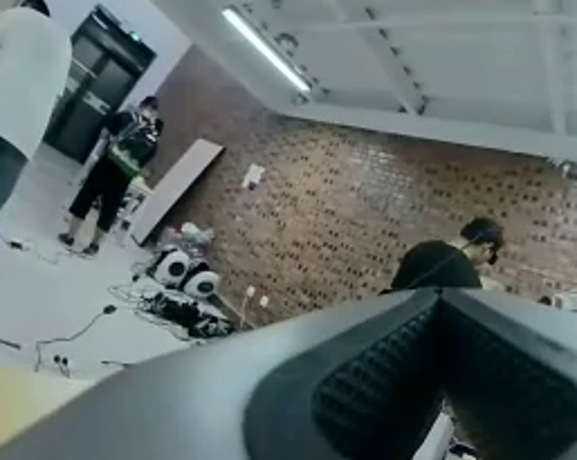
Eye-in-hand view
what is distance between the point at x=182, y=232 and the point at x=349, y=19
A: 3.17 m B: 1.46 m
-> A
Work out how far the point at x=248, y=281 is from the camera's viewpoint.
A: 3.83 m B: 6.48 m
-> A
At what distance from the camera does the point at x=535, y=54 appear?
A: 0.80 m B: 3.16 m C: 1.59 m
-> C
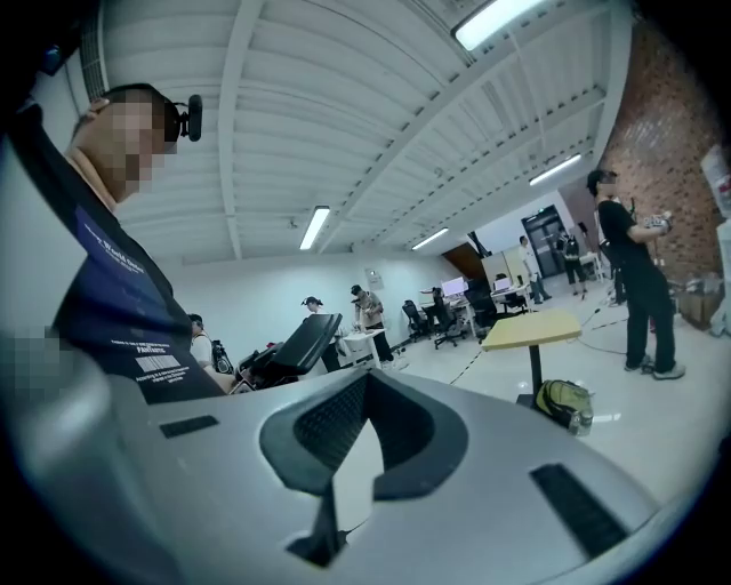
what is distance between the point at x=399, y=177 and the point at x=344, y=219
A: 1.05 m B: 2.03 m
-> A
Work out how far the point at x=419, y=289 is from the camera's viewpoint.
A: 10.78 m B: 23.20 m C: 5.01 m D: 2.33 m
-> C
At what distance from the camera does the point at x=247, y=277 appear?
A: 1.46 m B: 2.82 m C: 0.75 m D: 0.39 m
-> B
